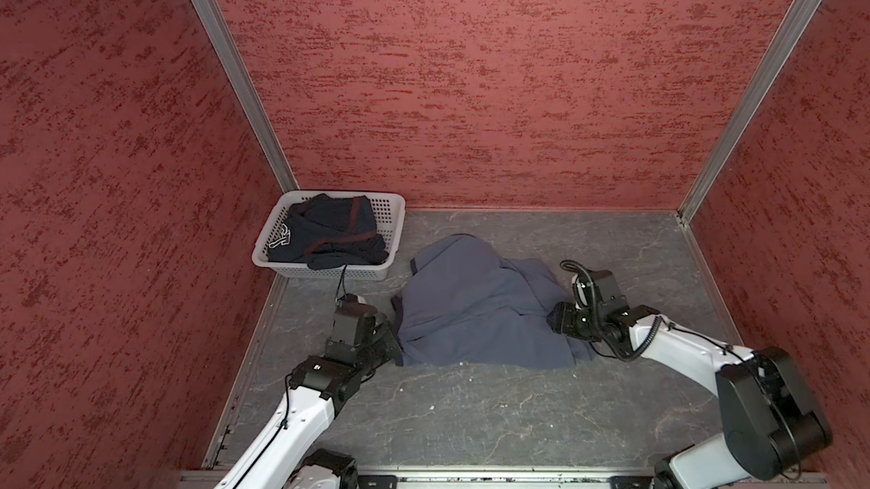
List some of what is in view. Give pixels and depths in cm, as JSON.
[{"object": "white plastic laundry basket", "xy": [388, 208], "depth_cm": 115.6}, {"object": "dark navy maroon-trimmed tank top", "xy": [323, 232], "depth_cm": 107.5}]
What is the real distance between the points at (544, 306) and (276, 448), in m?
0.665
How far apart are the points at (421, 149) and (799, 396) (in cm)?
92.9
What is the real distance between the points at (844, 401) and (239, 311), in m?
1.266
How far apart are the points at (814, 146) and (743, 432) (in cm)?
65.6
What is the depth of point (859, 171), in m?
0.717
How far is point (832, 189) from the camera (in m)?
0.770
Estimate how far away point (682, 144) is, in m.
1.099
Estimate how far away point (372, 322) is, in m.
0.654
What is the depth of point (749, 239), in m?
1.003
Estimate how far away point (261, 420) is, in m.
0.844
